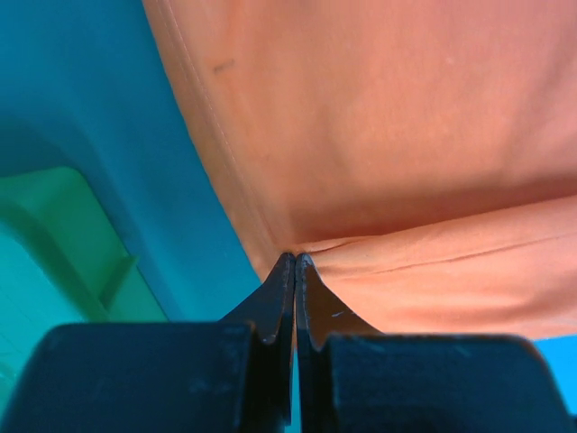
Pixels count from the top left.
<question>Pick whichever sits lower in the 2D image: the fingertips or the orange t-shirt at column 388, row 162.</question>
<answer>the fingertips</answer>
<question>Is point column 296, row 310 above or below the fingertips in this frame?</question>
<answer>below</answer>
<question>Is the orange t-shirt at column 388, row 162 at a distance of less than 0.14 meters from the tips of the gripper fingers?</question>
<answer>yep</answer>
